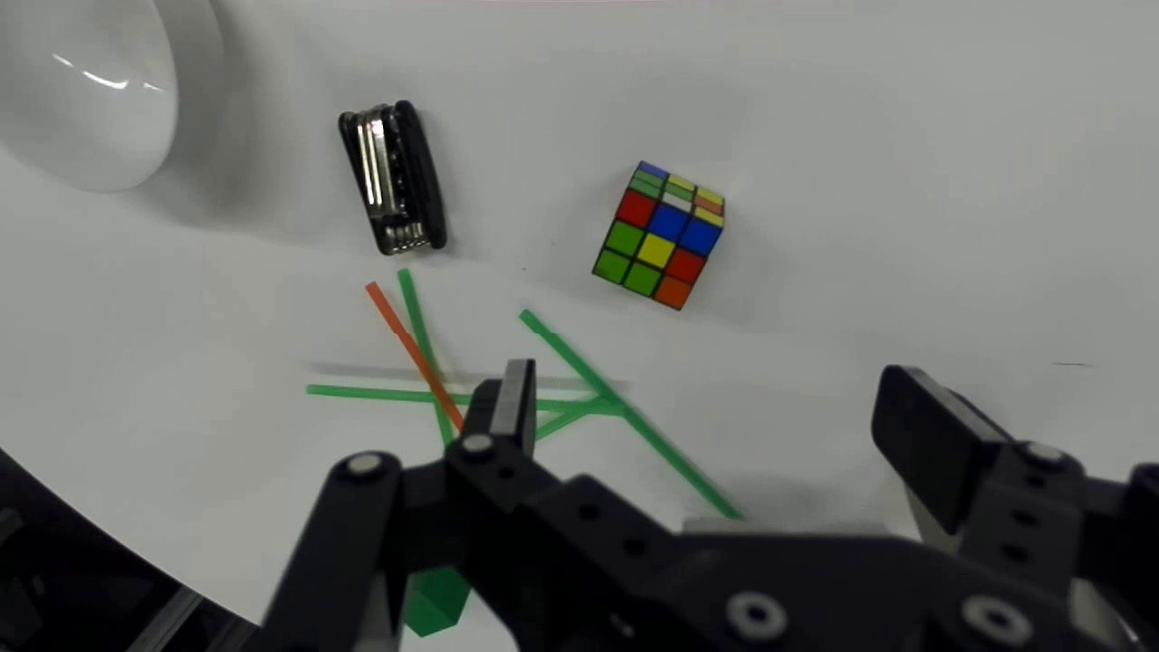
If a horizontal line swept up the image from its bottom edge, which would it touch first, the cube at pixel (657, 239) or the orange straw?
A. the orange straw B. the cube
A
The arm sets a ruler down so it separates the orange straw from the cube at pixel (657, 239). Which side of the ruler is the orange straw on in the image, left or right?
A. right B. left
B
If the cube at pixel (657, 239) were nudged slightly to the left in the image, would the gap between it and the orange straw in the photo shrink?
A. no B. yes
B
